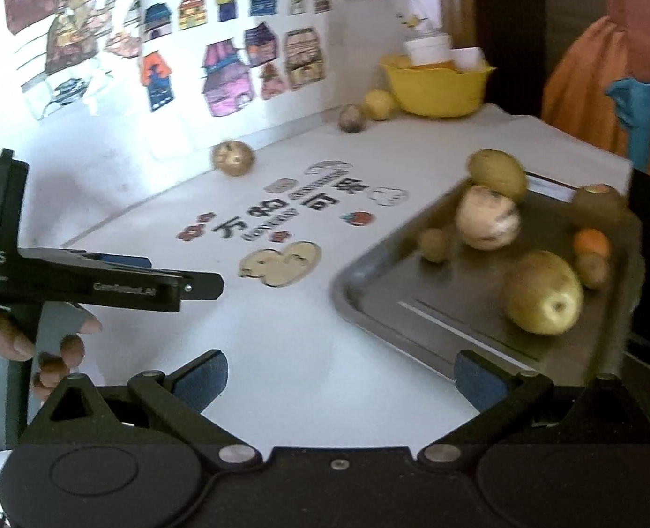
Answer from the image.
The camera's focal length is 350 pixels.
Checking the spot at (385, 201) against the spot at (398, 295), the one with less depth is the spot at (398, 295).
In the comparison between the spot at (539, 144) and the spot at (249, 205), the closer to the camera is the spot at (249, 205).
Looking through the camera, the spot at (325, 122) is about 23.1 inches away.
The camera sees the spot at (567, 158) at a depth of 16.4 inches.
The camera sees the spot at (260, 433) at a depth of 7.3 inches.
